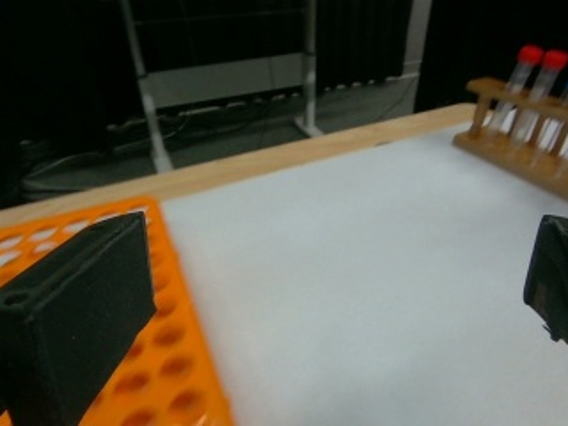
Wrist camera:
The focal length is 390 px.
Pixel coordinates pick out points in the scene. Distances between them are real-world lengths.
<question>Determine the distance from the spot at pixel x=489, y=267 to the spot at pixel x=199, y=169.</question>
<answer>The straight-line distance between the spot at pixel x=489, y=267 and the spot at pixel x=199, y=169 is 35.4 cm.</answer>
<question>Distance from camera: which is greater, the spot at pixel x=313, y=146 or the spot at pixel x=162, y=41?</question>
<answer>Of the spot at pixel x=313, y=146 and the spot at pixel x=162, y=41, the one farther from the camera is the spot at pixel x=162, y=41.</answer>
<question>The spot at pixel x=39, y=162 is how far from the camera?</question>
<answer>From the viewpoint of this photo, the spot at pixel x=39, y=162 is 180.0 cm away.</answer>
<question>camera to the spot at pixel x=199, y=169 longer than camera to the spot at pixel x=489, y=267? Return a boolean.</question>
<answer>true</answer>
<question>Which lies at the greater depth: the spot at pixel x=276, y=141 or the spot at pixel x=167, y=306?</question>
<answer>Given the spot at pixel x=276, y=141 and the spot at pixel x=167, y=306, the farther one from the lens is the spot at pixel x=276, y=141.</answer>
<question>Checking: how far is the spot at pixel x=276, y=141 from the spot at pixel x=39, y=162?</question>
<answer>Taking depth into account, the spot at pixel x=276, y=141 and the spot at pixel x=39, y=162 are 109.4 cm apart.</answer>
